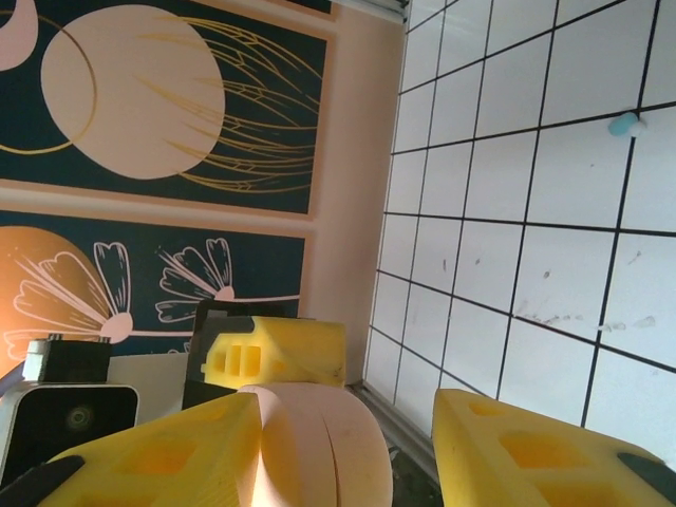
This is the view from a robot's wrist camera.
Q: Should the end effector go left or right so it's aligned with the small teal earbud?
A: right
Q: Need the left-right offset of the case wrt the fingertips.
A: left by 0.9cm
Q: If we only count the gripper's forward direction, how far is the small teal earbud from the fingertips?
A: 28.7cm
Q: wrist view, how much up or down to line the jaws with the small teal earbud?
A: up by 1.9cm
